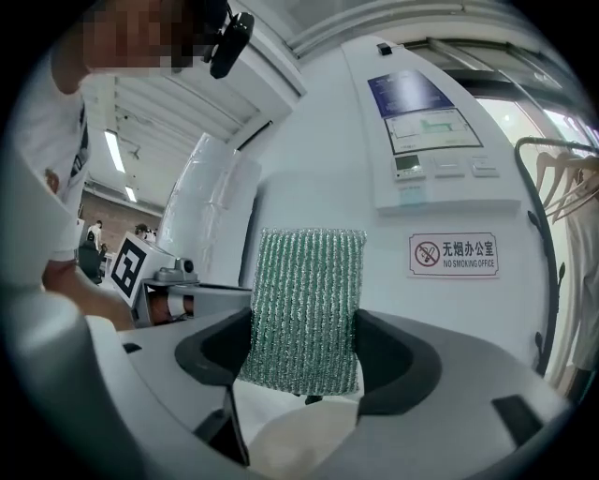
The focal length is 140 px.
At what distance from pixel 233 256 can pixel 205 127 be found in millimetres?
1917

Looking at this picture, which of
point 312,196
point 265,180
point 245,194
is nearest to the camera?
point 312,196

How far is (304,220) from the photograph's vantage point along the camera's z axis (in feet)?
1.839

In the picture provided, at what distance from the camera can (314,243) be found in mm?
97

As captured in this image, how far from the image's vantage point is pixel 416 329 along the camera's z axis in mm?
44

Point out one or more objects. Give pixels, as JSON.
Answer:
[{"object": "green mesh scrubber", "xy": [305, 300]}]

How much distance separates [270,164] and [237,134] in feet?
3.611

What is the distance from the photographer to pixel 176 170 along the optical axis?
204.0 cm

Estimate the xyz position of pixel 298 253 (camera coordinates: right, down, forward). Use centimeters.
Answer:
(-0.2, 1.0, 9.6)

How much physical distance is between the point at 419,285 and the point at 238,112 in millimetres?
2033

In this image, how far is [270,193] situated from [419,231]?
69.5cm

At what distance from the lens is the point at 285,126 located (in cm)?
93.6

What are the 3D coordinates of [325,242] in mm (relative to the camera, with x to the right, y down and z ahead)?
(17, 2, 97)

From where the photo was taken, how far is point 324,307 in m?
0.082

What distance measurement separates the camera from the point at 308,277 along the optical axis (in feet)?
0.296

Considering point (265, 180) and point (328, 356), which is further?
point (265, 180)

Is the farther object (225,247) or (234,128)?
(234,128)

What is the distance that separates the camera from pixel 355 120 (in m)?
0.541
